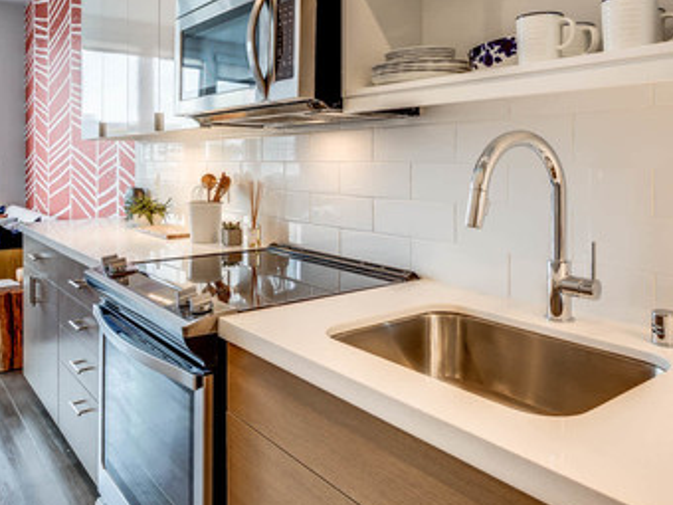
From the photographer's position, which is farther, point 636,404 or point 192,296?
point 192,296

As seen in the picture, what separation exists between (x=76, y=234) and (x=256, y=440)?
1.78 meters

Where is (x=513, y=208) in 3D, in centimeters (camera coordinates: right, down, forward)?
(41, -10, 140)

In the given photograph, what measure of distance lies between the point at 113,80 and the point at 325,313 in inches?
80.2

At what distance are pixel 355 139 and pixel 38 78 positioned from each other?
4.88m

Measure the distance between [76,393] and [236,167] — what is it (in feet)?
3.50

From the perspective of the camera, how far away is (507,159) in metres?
1.40

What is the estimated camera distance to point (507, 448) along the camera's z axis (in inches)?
26.7

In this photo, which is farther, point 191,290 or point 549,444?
point 191,290

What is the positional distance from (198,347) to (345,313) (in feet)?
1.03

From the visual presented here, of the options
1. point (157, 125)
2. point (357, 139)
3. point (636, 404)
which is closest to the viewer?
point (636, 404)

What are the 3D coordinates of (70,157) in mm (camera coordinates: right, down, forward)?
(-2162, -771, 4778)

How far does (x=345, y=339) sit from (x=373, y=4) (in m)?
0.85

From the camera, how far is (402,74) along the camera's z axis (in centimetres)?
134

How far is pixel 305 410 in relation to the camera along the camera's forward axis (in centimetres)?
102

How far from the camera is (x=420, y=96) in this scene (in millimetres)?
1270

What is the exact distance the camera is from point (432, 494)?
794 mm

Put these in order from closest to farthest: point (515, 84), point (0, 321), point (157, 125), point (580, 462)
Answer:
1. point (580, 462)
2. point (515, 84)
3. point (157, 125)
4. point (0, 321)

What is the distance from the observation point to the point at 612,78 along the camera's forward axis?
3.01 ft

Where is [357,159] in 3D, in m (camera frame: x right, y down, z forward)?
(0.06, -0.28, 1.81)

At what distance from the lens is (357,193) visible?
182 cm

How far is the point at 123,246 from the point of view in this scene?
2240 mm

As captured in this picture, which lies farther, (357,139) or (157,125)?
(157,125)
